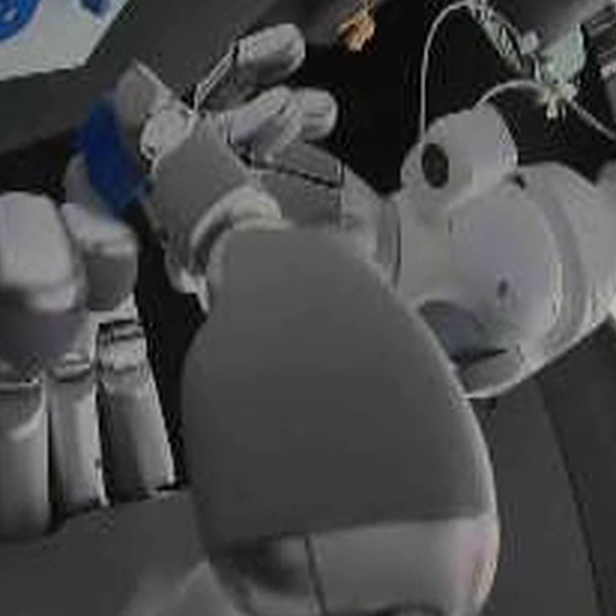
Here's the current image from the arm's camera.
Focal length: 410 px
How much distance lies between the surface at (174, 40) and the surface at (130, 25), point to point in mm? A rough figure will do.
about 129 mm
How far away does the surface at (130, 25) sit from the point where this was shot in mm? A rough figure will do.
about 321 mm
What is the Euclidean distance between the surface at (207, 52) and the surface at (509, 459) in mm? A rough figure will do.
about 2087 mm
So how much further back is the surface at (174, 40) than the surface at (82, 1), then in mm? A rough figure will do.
about 236 mm
